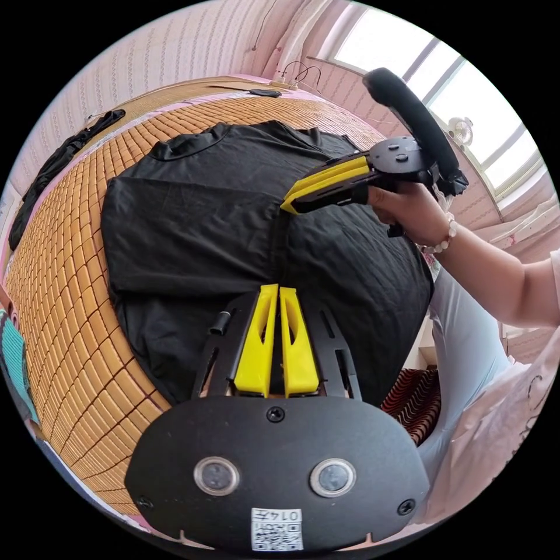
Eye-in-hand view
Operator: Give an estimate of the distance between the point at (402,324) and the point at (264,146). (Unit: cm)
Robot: 45.9
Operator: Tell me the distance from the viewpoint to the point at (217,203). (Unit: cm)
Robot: 21.6
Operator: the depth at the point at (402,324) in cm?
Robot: 23.6
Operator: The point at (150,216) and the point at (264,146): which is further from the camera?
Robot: point at (264,146)
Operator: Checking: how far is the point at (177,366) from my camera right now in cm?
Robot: 13.7
